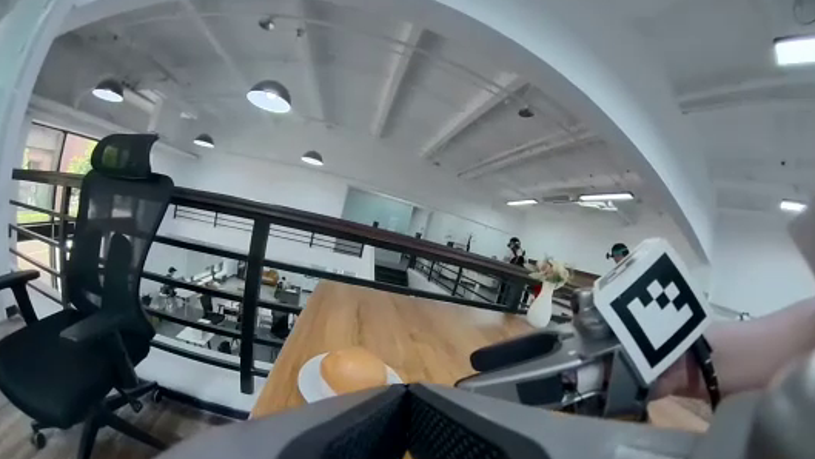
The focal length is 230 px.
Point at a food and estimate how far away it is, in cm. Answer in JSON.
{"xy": [350, 368], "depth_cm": 27.4}
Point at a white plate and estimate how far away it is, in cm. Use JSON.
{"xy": [311, 387], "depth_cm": 28.0}
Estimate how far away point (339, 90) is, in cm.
403.7
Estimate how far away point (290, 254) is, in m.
5.687
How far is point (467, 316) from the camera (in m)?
0.839
